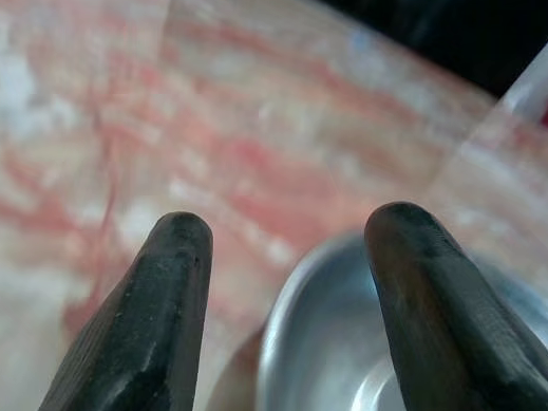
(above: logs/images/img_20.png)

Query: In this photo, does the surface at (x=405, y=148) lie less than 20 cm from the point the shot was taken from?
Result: no
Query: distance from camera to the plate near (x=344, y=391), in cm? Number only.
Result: 16.2
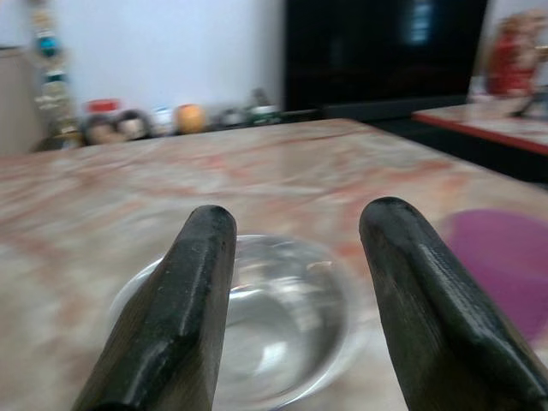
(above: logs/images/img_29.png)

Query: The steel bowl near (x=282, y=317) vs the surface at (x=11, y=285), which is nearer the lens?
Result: steel bowl near (x=282, y=317)
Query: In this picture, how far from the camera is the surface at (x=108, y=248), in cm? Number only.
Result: 35.0
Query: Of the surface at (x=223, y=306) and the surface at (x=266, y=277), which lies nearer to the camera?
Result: surface at (x=223, y=306)
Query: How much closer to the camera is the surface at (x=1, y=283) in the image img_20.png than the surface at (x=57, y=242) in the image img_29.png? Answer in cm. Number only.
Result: 22.1
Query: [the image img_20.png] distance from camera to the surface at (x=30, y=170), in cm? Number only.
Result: 18.4
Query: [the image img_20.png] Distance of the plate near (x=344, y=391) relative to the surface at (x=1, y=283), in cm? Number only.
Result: 12.9
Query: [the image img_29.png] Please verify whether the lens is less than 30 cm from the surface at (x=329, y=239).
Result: no
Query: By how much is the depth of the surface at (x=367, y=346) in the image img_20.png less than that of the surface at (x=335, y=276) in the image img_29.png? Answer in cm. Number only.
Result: 5.1
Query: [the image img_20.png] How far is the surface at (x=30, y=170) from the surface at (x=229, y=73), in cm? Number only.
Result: 20.2
